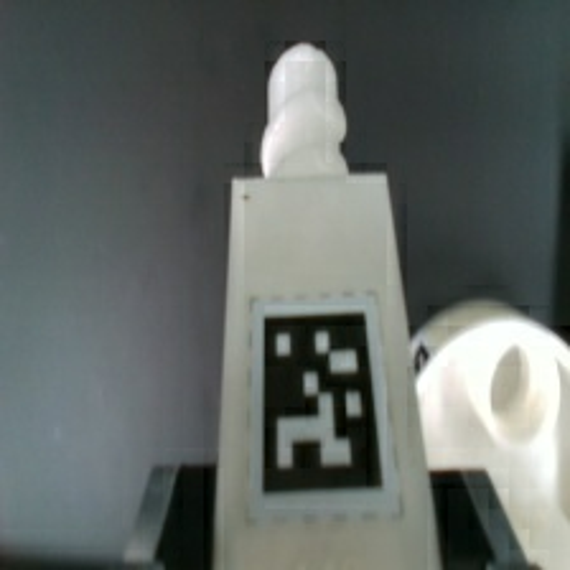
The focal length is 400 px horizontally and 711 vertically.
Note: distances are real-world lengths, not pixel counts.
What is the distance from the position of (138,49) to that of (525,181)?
0.199 m

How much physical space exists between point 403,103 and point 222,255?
0.102 m

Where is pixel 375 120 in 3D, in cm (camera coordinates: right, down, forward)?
(4.3, -4.5, 20.2)

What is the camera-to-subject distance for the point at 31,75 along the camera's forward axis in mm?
218

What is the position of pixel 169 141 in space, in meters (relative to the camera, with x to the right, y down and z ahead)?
(-0.063, -0.041, 0.212)

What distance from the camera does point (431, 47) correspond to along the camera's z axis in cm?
19.8

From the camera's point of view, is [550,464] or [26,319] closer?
[550,464]

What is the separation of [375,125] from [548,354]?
0.102 m

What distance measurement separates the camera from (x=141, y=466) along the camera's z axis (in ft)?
0.732

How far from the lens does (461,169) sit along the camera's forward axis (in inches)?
7.84

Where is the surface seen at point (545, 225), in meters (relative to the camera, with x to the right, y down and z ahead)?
(0.125, -0.015, 0.197)

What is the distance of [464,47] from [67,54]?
20.4cm

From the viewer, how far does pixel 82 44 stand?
21.4 cm

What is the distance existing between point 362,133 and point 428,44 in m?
0.039

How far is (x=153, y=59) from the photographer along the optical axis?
21.1cm

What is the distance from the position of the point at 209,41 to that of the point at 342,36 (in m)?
0.068

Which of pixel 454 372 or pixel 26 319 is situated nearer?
pixel 454 372

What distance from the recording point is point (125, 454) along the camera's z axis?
0.733ft

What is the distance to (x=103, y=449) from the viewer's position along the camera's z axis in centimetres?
22.5

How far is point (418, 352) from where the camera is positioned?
0.191m
